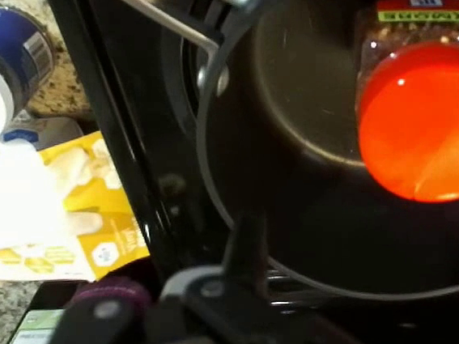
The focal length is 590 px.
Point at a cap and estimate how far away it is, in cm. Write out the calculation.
Pixel: (435, 105)
Endpoints: (438, 44), (438, 201)
Apparent size = 201 − 44 = 157 px
Real size ≈ 5.5 cm
Depth = focal length × real size / apparent size = 590 × 5.5 / 157 = 20.7 cm
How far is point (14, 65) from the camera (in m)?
0.379
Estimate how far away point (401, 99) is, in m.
0.198
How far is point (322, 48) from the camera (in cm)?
35.2
